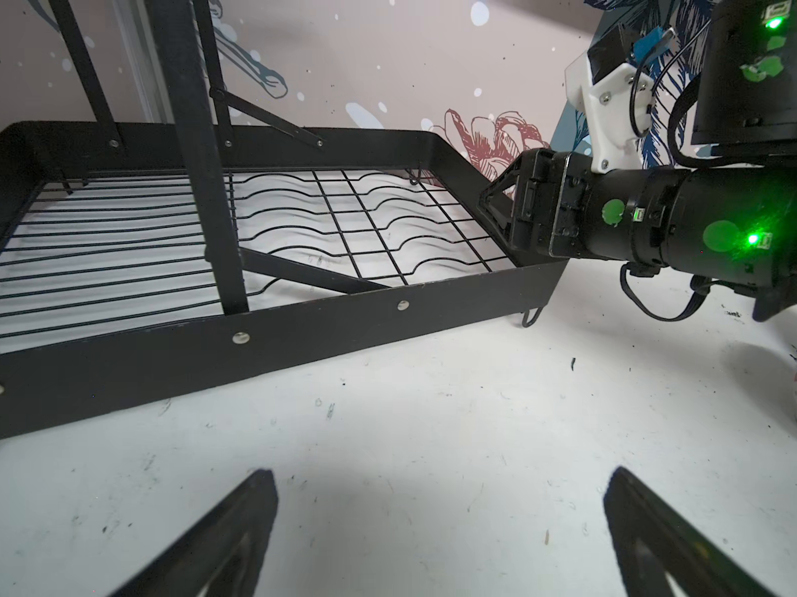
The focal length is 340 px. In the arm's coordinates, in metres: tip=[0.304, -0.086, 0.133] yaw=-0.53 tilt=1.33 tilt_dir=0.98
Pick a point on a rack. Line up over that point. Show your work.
Rack: pixel (271, 351)
Going straight down, the gripper lands at: (375, 588)
Offset right in the image: about -0.083 m
Offset up in the image: about 0.102 m
Image right, in the arm's axes = (cos(yaw), sin(yaw)) = (cos(-0.53), sin(-0.53)) = (0.863, -0.506)
Image up, in the arm's axes = (-sin(yaw), cos(yaw)) = (0.506, 0.863)
Move = offset right * image right + offset up * image up = -0.083 * (0.863, -0.506) + 0.102 * (0.506, 0.863) = (-0.020, 0.130) m
New position = tip + move = (0.304, -0.086) + (-0.020, 0.130) = (0.284, 0.044) m
Distance to move = sqrt((-0.020)^2 + 0.130^2) = 0.132 m
Already lined up (within 0.02 m)? 0.132 >= 0.02, so no
